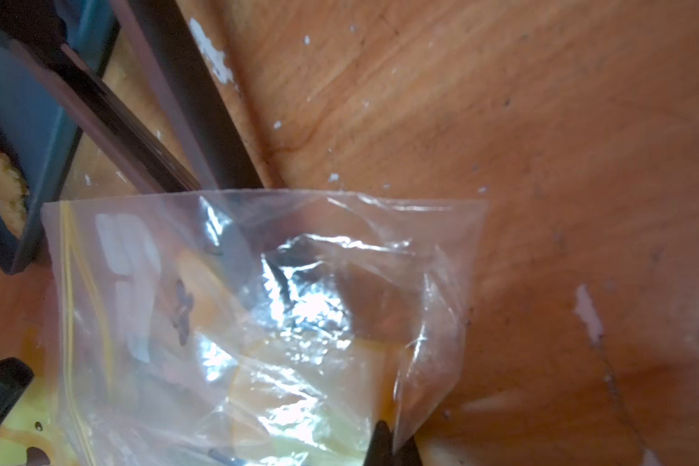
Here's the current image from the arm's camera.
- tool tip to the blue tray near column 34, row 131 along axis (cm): 14.5
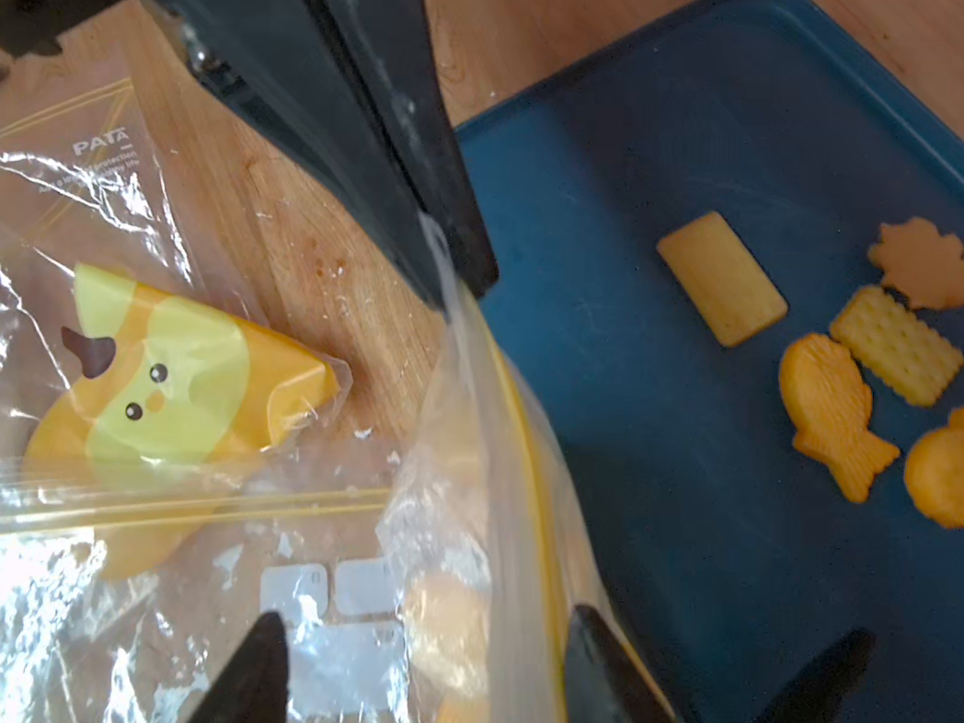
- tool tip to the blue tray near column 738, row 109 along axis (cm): 28.0
